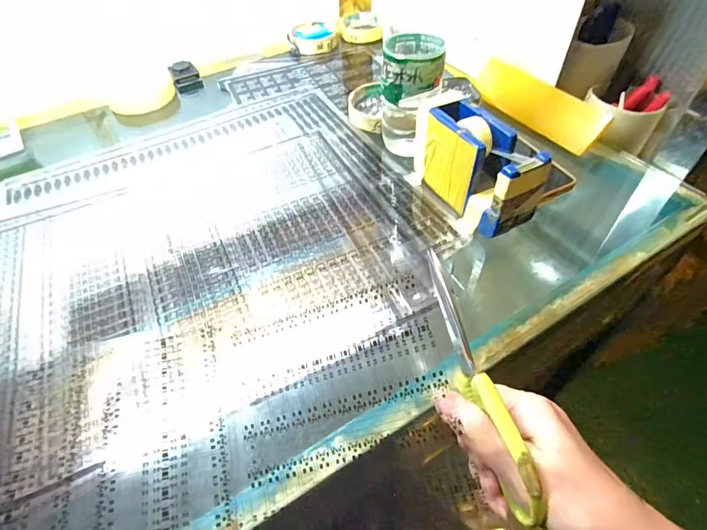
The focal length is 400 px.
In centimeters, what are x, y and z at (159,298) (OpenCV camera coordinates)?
(-16.8, 2.9, 34.8)

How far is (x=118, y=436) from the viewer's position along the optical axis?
0.26 metres

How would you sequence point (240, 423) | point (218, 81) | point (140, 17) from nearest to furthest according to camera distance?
1. point (240, 423)
2. point (218, 81)
3. point (140, 17)

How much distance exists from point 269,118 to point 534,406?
464mm

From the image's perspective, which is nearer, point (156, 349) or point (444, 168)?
point (156, 349)

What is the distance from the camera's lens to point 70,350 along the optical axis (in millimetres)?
318

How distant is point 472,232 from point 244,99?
1.291 feet

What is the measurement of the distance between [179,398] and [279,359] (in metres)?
0.07

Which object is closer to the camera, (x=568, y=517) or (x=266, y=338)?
(x=568, y=517)

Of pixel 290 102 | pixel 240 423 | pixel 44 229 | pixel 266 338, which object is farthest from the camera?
pixel 290 102

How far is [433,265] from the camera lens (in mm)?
356

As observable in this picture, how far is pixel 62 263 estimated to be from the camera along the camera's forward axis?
0.38 m

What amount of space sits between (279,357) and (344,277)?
0.09 metres

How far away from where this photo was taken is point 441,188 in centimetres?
41.0

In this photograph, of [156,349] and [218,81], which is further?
[218,81]

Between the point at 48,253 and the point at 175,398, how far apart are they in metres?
0.24

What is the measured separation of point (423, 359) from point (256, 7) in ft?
2.85

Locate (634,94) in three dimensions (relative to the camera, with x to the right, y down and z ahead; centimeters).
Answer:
(34.1, -20.7, 48.6)

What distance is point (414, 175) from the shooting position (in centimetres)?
44.0

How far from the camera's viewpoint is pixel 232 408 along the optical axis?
0.27 m

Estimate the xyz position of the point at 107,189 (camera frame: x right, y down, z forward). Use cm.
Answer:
(-27.9, -8.6, 45.5)

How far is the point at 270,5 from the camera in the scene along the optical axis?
85.9cm

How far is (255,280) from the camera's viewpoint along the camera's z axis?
357 mm
